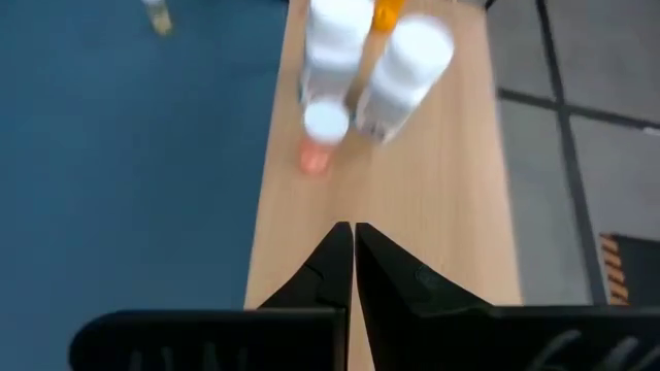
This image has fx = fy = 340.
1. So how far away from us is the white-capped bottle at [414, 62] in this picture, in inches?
Looks like 8 in.
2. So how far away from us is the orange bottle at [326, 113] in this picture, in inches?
Looks like 8 in.
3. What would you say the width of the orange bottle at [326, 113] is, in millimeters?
Somewhere near 21 mm.
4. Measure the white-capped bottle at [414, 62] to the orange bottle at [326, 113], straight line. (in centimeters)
It comes to 6 cm.
